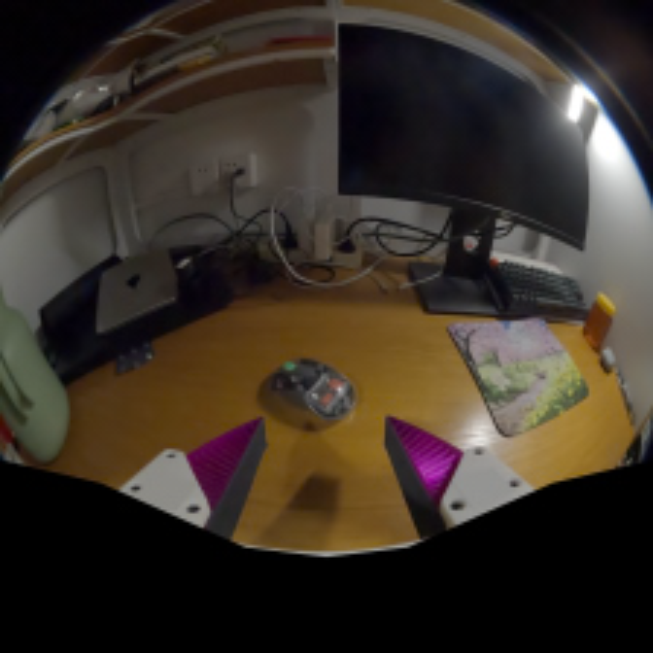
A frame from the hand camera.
[request] From the camera, how far is point column 397, row 237?
[reply] 0.519 metres.
[request] the depth at point column 173, row 424?
[reply] Depth: 0.240 metres.
[request] please estimate depth for point column 488, row 325
[reply] Roughly 0.383 metres from the viewpoint.
[request] Check if point column 357, row 263 is closer to camera than point column 170, row 432. (Y/N)
[reply] N
[request] How far off is point column 190, row 319 from whoever took this picture?
[reply] 0.378 metres or so.
[request] Tell me how far into the scene point column 153, row 453 sits, measured from the camera.
[reply] It's roughly 0.205 metres from the lens.
[request] Tell me the distance between point column 153, row 453 and point column 173, row 424.
[reply] My estimate is 0.047 metres.
